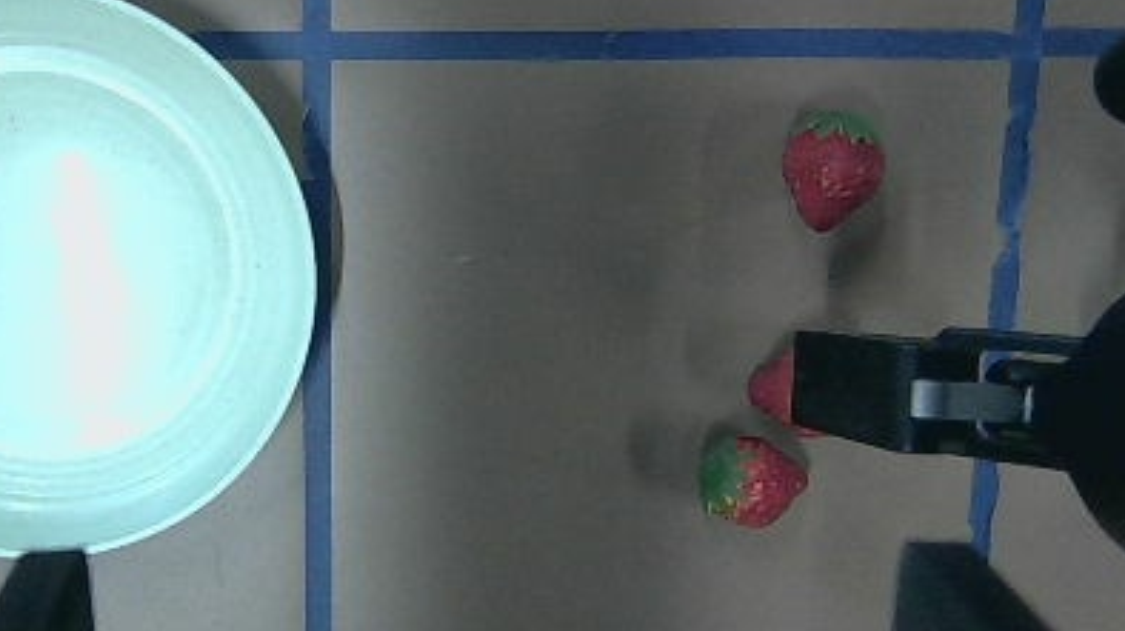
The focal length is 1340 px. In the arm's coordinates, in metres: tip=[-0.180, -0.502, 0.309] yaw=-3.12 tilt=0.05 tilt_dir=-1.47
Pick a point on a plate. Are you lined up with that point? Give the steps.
Plate: pixel (18, 241)
Going straight down, the gripper lands at: (452, 238)
Error right in the image ≈ -0.150 m
Error up in the image ≈ 0.003 m
Image right, in the arm's axes = (cos(yaw), sin(yaw)) = (cos(-3.12), sin(-3.12)) = (-1.000, -0.022)
Image up, in the arm's axes = (-sin(yaw), cos(yaw)) = (0.022, -1.000)
Move = error right · image right + error up · image up = -0.150 · (-1.000, -0.022) + 0.003 · (0.022, -1.000) = (0.150, 0.000) m
New position = tip + move = (-0.180, -0.502) + (0.150, 0.000) = (-0.030, -0.502) m
Length of the move = √(0.150² + 0.000²) = 0.150 m
Lined up (within 0.02 m)? 0.150 ≥ 0.02, so no
